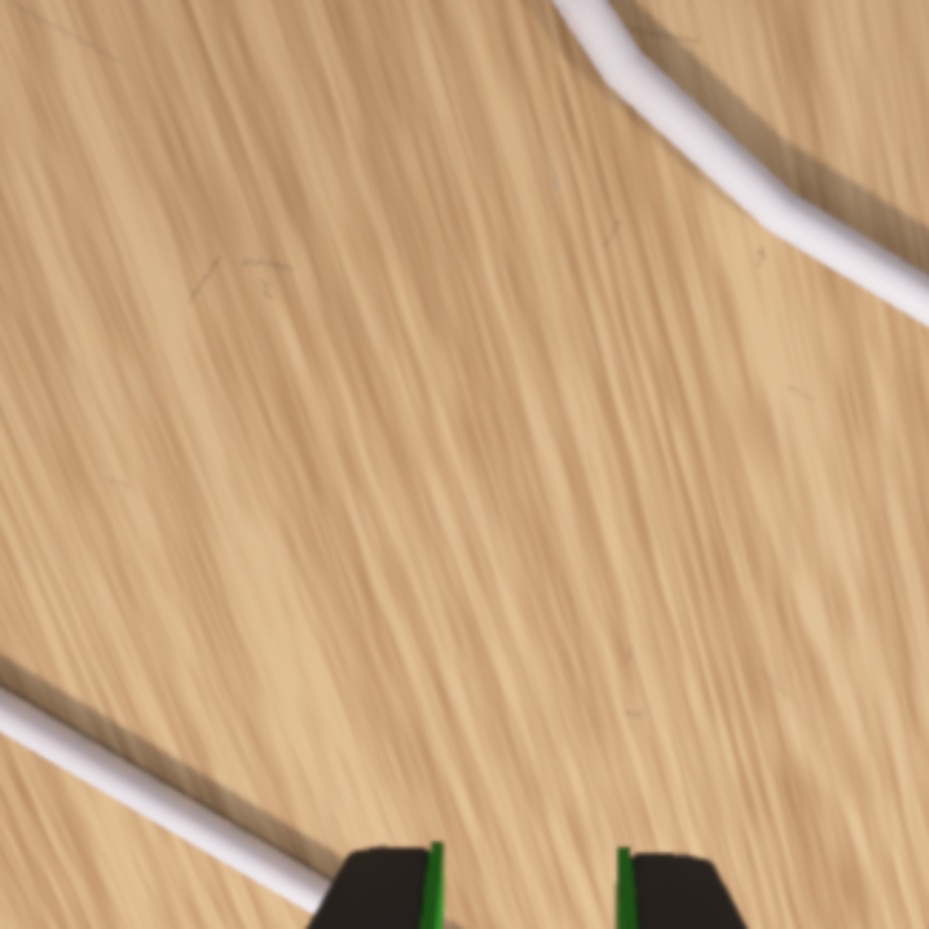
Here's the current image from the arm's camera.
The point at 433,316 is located 2.4 inches from the end effector's fingertips.
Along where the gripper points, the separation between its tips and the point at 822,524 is 1.9 inches.
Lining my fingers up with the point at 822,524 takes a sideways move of 1.2 inches to the right.
